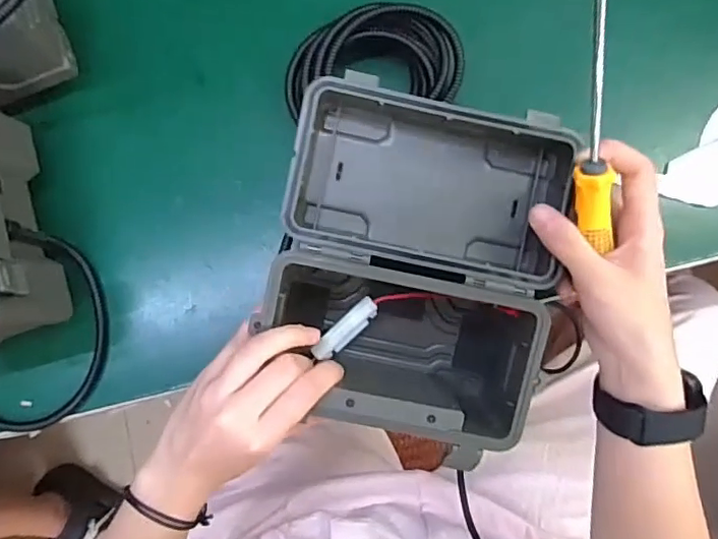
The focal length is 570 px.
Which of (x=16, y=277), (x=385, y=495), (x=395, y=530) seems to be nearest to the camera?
(x=16, y=277)

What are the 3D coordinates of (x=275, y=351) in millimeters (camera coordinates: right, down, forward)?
(-51, 50, 343)

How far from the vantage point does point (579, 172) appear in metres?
0.328

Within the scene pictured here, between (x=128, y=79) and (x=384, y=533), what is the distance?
1.434ft

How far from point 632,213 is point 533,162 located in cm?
7.0

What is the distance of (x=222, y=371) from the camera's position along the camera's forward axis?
34.1 cm

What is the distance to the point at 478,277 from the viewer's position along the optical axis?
1.137ft

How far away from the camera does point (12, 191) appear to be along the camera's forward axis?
400 millimetres

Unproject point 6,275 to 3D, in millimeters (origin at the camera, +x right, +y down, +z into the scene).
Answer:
(-222, 4, 355)

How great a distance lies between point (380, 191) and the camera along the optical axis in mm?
378

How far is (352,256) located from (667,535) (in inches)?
10.73

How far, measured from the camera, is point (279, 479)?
0.566 m

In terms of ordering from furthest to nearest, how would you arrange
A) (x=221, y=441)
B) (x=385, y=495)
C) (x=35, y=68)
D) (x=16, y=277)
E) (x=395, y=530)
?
(x=385, y=495), (x=395, y=530), (x=35, y=68), (x=16, y=277), (x=221, y=441)

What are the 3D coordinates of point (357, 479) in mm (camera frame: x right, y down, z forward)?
(-1, 205, 552)

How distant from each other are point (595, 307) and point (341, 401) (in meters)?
0.165

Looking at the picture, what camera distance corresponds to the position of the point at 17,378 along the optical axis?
0.439m

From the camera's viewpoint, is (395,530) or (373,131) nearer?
(373,131)

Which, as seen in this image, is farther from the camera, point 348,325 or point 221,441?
point 348,325

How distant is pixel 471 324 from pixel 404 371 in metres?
0.062

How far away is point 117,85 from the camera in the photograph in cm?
47.2

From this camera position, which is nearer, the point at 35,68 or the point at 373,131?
the point at 373,131

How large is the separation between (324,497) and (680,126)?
0.441m

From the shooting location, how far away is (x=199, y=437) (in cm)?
34.1
